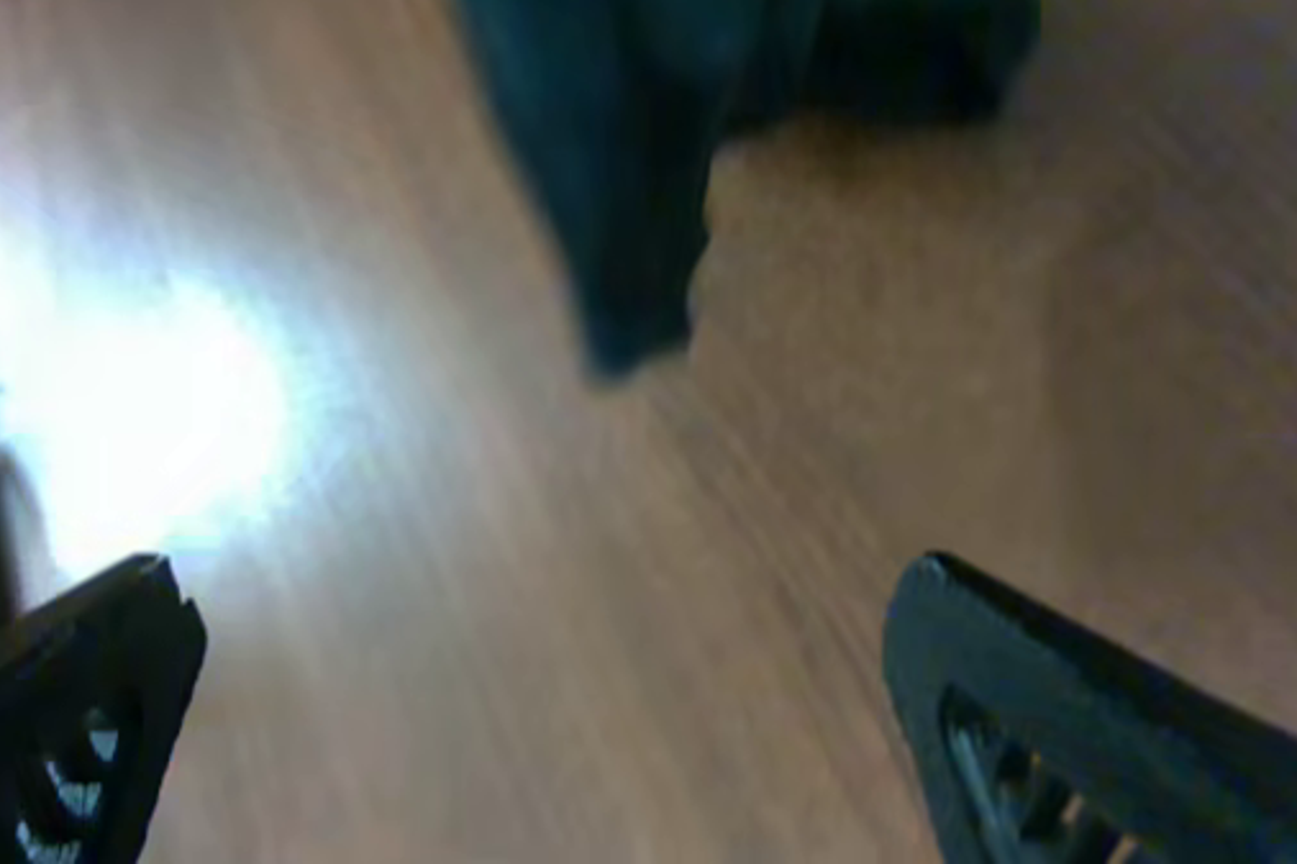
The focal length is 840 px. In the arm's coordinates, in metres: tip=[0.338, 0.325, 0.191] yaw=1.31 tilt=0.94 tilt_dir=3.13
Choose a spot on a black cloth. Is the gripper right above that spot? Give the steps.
Black cloth: pixel (836, 26)
Where the gripper would land: (741, 782)
Gap right in the image ≈ 0.067 m
Gap up in the image ≈ 0.250 m
Image right, in the arm's axes = (cos(yaw), sin(yaw)) = (cos(1.31), sin(1.31)) = (0.258, 0.966)
Image up, in the arm's axes = (-sin(yaw), cos(yaw)) = (-0.966, 0.258)
Move = gap right · image right + gap up · image up = 0.067 · (0.258, 0.966) + 0.250 · (-0.966, 0.258) = (-0.224, 0.129) m
Target = tip + move = (0.338, 0.325) + (-0.224, 0.129) = (0.114, 0.454) m
Length of the move = √((-0.224)² + 0.129²) = 0.258 m
Lined up (within 0.02 m)? 0.258 ≥ 0.02, so no
